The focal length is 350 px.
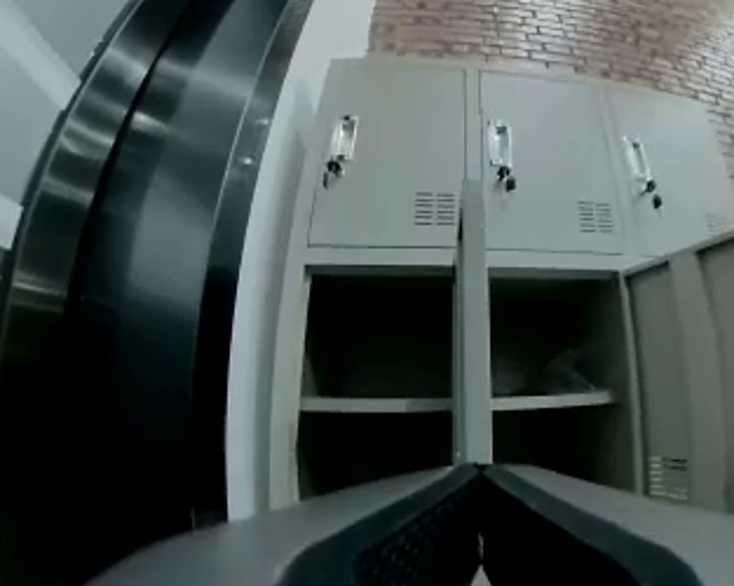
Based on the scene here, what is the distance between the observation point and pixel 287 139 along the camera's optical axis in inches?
26.22

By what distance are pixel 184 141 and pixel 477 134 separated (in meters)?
0.48

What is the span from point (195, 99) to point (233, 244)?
226 millimetres

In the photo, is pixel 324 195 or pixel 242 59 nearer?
pixel 242 59

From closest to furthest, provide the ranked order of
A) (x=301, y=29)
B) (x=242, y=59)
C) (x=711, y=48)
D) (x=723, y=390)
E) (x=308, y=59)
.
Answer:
(x=723, y=390) → (x=242, y=59) → (x=301, y=29) → (x=308, y=59) → (x=711, y=48)

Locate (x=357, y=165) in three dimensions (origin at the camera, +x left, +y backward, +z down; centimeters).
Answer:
(2.3, -62.2, -22.5)

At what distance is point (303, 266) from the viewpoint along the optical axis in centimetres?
58.7

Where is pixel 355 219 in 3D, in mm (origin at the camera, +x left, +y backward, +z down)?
(22, -594, -122)

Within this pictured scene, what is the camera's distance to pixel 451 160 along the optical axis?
1.962 feet

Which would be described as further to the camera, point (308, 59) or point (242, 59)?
point (308, 59)

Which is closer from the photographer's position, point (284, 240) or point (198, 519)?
point (198, 519)

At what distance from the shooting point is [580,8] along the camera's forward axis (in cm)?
125.8

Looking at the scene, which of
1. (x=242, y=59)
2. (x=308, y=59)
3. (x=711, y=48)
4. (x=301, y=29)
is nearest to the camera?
(x=242, y=59)

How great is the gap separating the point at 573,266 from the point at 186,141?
0.61m

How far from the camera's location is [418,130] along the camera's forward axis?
0.62 meters

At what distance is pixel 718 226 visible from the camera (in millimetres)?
479

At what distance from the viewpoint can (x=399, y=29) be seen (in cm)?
129.3

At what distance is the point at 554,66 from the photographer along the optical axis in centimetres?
115.7

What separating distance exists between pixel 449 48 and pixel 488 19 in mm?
293

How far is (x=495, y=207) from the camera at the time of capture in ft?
1.84

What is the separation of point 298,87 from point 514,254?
542 mm

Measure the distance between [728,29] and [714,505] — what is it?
2.79 metres

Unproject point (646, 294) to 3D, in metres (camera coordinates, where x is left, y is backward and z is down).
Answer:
(-0.439, -0.447, 0.000)
